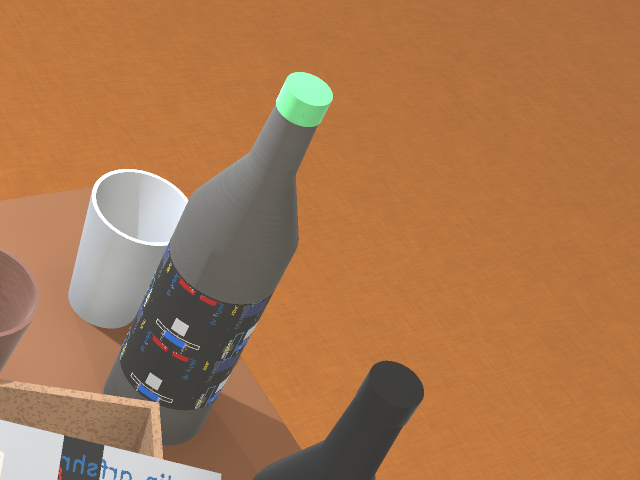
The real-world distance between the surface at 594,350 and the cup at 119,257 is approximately 56.2 inches.
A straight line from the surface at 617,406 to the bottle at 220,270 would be 57.1 inches long.
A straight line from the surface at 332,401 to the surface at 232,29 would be 31.2 inches long.
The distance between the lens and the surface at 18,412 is 39.3 inches.
